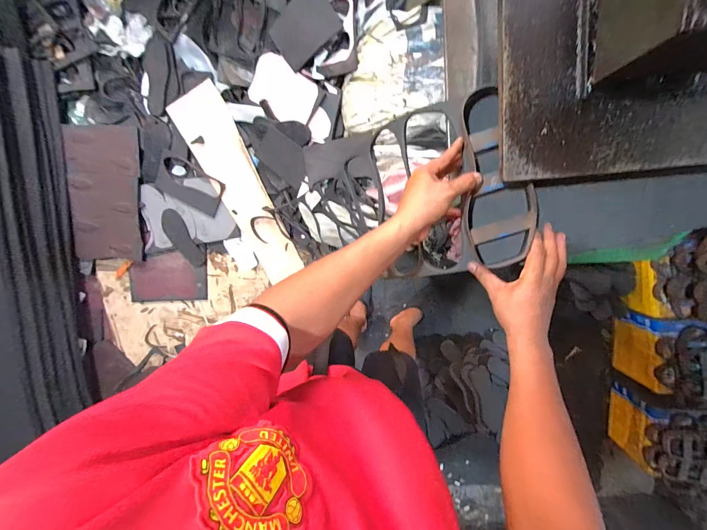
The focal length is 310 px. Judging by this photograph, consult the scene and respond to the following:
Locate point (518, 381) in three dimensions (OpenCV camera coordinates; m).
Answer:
(0.215, 0.151, 0.400)

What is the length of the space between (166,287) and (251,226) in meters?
0.481

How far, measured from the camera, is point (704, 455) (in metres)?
0.948

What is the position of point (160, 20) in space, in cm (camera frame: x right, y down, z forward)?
(-66.0, -83.8, 105.1)

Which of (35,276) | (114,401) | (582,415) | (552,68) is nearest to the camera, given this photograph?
(114,401)

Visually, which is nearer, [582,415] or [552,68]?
[552,68]

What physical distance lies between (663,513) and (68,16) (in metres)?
2.905

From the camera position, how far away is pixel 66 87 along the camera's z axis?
3.597ft

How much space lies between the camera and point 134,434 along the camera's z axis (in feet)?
0.569

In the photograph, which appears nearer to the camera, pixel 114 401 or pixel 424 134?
pixel 114 401

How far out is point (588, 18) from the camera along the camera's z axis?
35.7 cm

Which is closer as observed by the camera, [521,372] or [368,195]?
[521,372]

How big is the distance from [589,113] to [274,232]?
1.067m

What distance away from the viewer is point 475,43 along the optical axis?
18.04 inches

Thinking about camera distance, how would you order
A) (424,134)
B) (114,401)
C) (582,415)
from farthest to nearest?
(582,415)
(424,134)
(114,401)

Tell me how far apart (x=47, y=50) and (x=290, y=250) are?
3.492 ft

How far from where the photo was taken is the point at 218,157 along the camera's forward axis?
1183 mm

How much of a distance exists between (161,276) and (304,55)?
1.039 meters

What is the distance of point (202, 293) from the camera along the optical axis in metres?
1.343

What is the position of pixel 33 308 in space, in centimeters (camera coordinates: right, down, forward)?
(-122.3, 16.7, 117.3)

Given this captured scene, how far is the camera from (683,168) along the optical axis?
0.402 meters

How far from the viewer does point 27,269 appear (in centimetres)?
113.6

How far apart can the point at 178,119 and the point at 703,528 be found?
2.420 m
